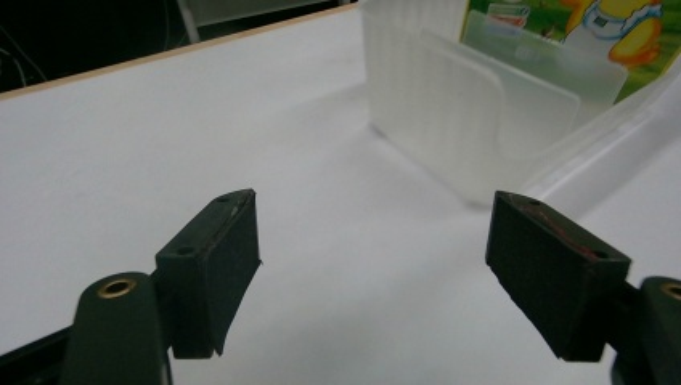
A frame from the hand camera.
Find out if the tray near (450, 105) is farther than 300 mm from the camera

No.

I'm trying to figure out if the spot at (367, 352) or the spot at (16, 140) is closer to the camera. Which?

The spot at (367, 352).

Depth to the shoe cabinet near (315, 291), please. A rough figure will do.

No shoe cabinet in view.

